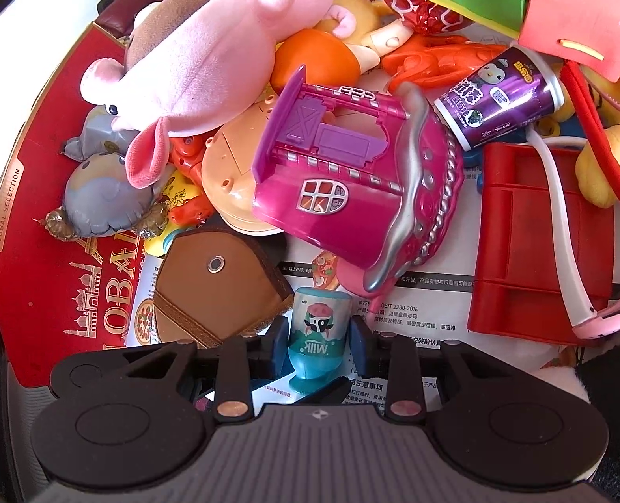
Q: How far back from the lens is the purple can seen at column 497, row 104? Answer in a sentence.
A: It's 10.9 cm away.
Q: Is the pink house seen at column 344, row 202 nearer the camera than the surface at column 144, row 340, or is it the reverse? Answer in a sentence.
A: That would be the pink house seen at column 344, row 202.
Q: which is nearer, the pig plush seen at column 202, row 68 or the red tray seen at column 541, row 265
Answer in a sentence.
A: The red tray is closer.
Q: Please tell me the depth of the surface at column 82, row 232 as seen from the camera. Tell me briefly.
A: Around 21.5 cm.
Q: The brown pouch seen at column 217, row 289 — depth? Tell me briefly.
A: Estimated at 19.0 cm.
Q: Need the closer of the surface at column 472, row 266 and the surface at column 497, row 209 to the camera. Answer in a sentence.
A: That's the surface at column 497, row 209.
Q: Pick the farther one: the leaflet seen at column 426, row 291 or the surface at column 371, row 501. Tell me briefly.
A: Farther: the leaflet seen at column 426, row 291
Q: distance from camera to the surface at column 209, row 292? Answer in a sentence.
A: The depth is 19.0 cm.
